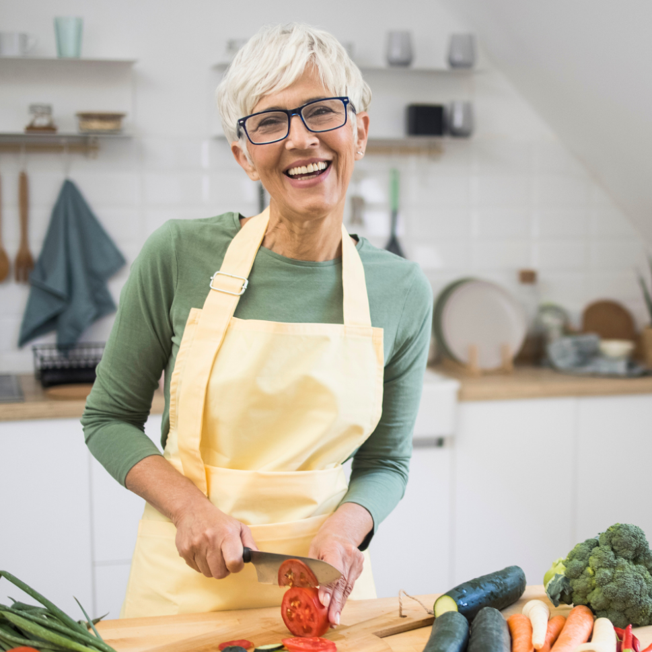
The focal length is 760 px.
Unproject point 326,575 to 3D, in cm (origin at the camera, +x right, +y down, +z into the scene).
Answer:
(0, 33, 102)

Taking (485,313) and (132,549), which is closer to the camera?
(132,549)

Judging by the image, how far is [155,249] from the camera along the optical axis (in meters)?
1.21

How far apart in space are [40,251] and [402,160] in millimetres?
1403

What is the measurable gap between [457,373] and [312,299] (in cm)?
166

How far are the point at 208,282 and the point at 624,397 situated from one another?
6.27ft

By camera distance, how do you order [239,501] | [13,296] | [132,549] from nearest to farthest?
[239,501] → [132,549] → [13,296]

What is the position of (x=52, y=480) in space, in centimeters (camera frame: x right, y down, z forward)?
(-81, 46, 225)

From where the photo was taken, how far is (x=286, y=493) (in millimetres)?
1198

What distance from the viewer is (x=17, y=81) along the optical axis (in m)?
2.64

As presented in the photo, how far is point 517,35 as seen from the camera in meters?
2.72

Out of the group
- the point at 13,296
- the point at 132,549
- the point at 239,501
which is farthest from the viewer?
the point at 13,296

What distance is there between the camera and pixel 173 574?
1.19 metres

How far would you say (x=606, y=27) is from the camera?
2.31 metres

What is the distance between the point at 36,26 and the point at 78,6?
161mm

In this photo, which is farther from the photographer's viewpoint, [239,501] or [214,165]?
[214,165]

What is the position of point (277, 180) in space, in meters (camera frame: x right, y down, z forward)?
(-0.07, -0.22, 1.15)

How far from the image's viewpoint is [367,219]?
9.78 feet

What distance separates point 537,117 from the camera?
3.06m

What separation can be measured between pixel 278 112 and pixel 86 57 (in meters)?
1.75

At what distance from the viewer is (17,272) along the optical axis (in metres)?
2.71

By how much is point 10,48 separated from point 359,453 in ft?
6.45

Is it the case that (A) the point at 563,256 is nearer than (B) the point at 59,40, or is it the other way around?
(B) the point at 59,40
